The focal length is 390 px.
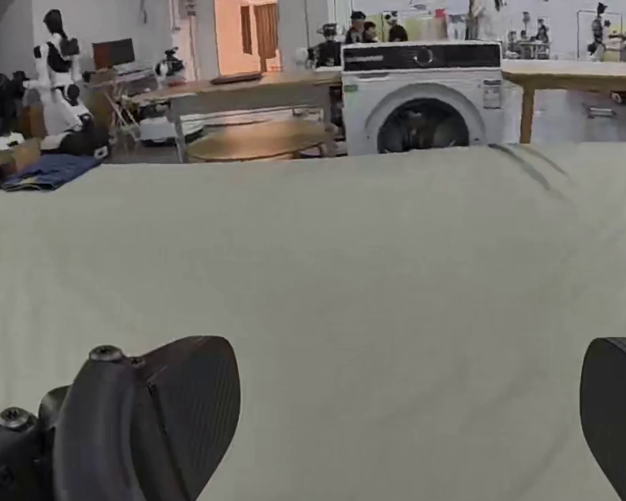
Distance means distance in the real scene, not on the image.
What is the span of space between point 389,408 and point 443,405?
4.4cm

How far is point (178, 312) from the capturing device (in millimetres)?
463

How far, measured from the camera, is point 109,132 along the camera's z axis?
4.060m

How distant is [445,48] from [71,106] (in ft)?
11.586

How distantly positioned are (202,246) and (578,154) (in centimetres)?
84.2

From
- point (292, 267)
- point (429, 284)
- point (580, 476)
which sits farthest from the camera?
point (292, 267)

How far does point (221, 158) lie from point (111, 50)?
4.351 meters

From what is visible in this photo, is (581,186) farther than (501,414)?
Yes

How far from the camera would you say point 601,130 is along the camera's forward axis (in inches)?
113.06

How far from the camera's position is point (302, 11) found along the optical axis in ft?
17.439

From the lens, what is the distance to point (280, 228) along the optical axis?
634 millimetres

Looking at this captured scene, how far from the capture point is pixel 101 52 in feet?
14.093

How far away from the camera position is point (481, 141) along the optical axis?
1276 mm

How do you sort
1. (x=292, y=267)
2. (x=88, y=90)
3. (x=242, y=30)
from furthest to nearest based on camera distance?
1. (x=242, y=30)
2. (x=88, y=90)
3. (x=292, y=267)

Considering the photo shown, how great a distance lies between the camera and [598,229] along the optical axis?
18.37 inches

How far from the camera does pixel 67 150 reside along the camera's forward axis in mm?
3132

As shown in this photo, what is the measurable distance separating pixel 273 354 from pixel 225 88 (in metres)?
1.336

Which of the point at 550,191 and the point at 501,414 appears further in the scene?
the point at 550,191

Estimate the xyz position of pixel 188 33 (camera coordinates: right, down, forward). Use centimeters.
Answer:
(-220.7, -332.1, 547.7)

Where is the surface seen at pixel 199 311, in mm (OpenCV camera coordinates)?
(-137, 76, 461)

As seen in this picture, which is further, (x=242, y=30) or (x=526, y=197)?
(x=242, y=30)

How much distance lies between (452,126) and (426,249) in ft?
3.197

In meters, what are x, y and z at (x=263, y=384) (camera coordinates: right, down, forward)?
(-0.049, 0.125, 0.355)
